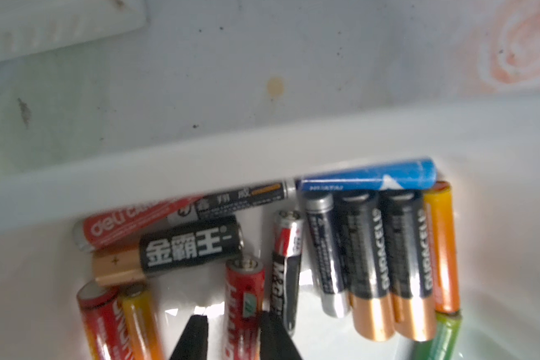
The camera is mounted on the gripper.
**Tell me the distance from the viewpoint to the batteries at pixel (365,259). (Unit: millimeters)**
Around 87 millimeters.

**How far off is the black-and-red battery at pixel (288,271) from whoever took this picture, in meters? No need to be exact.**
Roughly 0.09 meters from the viewpoint.

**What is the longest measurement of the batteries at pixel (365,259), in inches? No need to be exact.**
It's 2 inches long.

